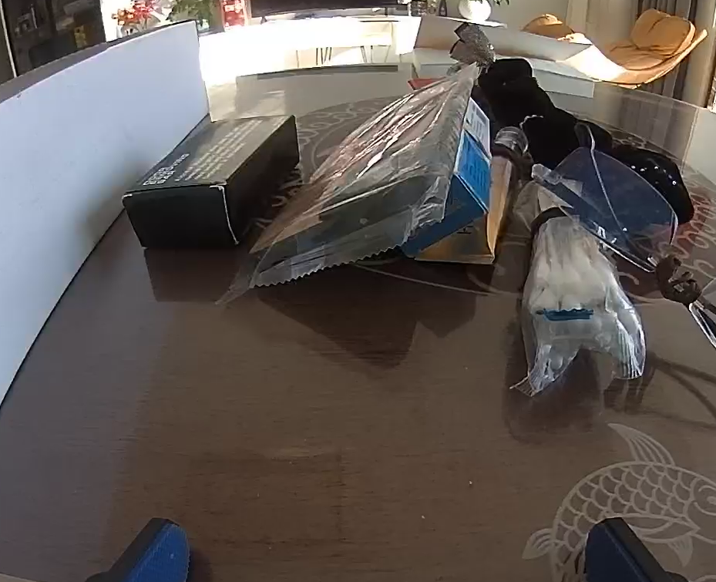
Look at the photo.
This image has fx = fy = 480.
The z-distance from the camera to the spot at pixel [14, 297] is 16.5 centimeters.
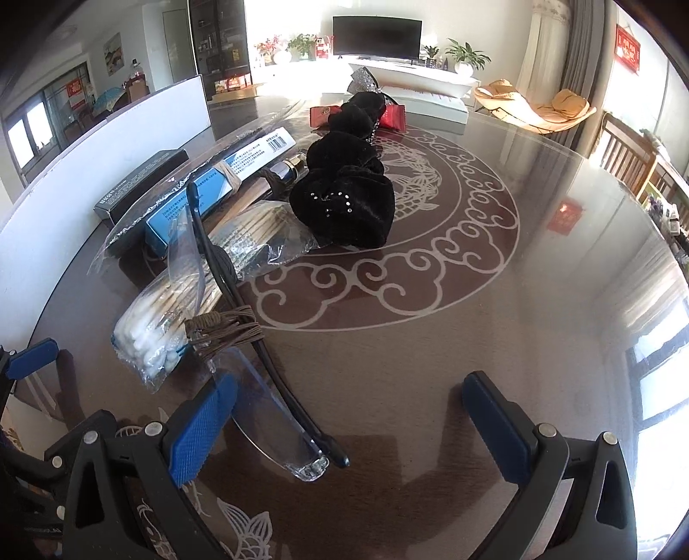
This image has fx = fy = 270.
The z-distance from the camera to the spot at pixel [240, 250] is 13.0 centimeters.
